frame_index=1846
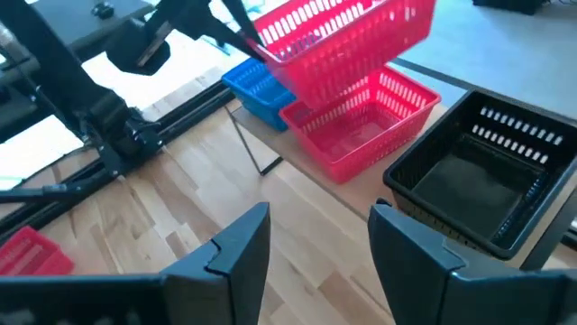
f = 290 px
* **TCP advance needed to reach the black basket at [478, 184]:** 18.0 centimetres
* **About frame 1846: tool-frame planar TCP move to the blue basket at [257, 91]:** 6.6 centimetres to the left, 0.4 centimetres up
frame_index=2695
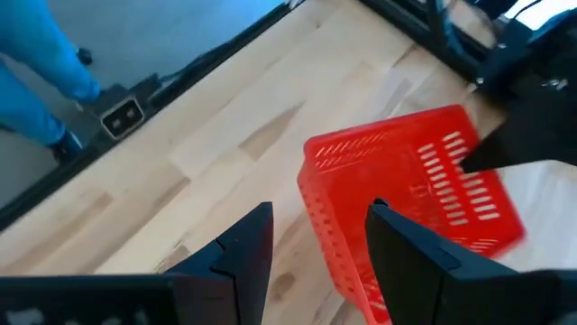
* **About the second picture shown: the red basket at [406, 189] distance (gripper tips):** 20.7 centimetres
